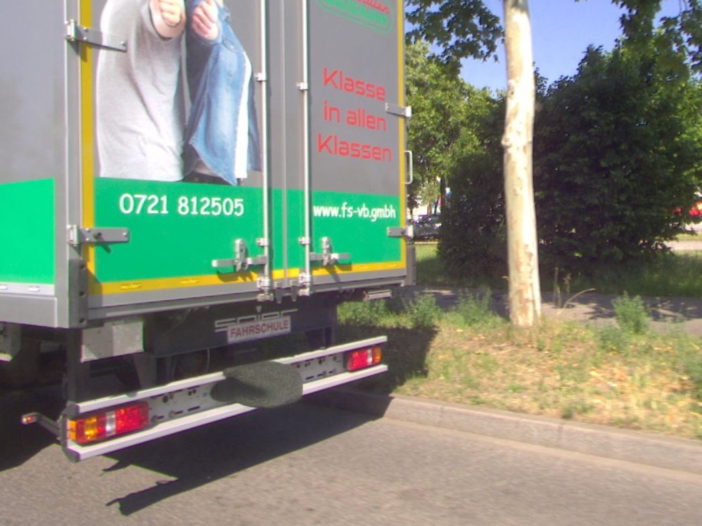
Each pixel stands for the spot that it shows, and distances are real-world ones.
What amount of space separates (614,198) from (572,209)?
943 mm

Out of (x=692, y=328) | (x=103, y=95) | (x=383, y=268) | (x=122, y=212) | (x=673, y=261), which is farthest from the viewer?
(x=673, y=261)

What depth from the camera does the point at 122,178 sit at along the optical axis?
3.31m

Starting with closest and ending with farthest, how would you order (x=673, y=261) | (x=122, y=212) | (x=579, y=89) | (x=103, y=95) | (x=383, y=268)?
(x=103, y=95) < (x=122, y=212) < (x=383, y=268) < (x=579, y=89) < (x=673, y=261)

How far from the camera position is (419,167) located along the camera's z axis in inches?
193

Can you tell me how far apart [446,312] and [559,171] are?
422cm

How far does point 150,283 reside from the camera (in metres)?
3.27

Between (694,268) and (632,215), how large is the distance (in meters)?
1.89

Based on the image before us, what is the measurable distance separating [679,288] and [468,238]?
5.21 m

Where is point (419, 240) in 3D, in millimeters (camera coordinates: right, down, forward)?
(516, -163, 4915)

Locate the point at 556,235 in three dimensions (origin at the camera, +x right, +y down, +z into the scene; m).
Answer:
(4.35, -0.55, 13.44)

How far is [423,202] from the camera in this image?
4.88 metres

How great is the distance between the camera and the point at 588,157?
40.6 ft

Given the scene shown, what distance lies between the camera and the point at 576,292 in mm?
12476

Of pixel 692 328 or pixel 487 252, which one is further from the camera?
pixel 487 252

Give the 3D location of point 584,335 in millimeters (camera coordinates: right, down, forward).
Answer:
(2806, 851, 7612)

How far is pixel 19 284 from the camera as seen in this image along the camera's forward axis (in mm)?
3602

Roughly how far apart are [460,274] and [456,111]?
10.3 meters

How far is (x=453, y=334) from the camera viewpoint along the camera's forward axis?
26.4ft

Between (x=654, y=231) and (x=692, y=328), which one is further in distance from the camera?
(x=654, y=231)

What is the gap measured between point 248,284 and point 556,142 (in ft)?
36.8

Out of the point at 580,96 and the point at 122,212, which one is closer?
the point at 122,212

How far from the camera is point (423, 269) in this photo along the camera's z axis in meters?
4.88
